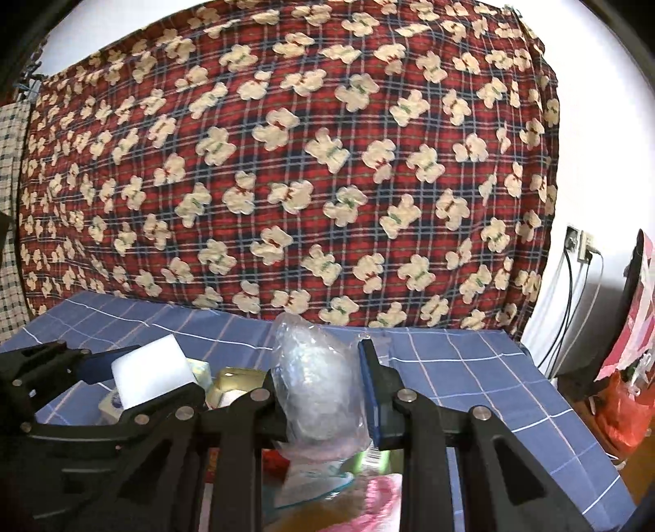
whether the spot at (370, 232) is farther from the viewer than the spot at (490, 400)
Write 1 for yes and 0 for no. 1
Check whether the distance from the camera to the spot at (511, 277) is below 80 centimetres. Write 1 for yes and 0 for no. 1
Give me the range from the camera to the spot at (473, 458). ~4.9 centimetres
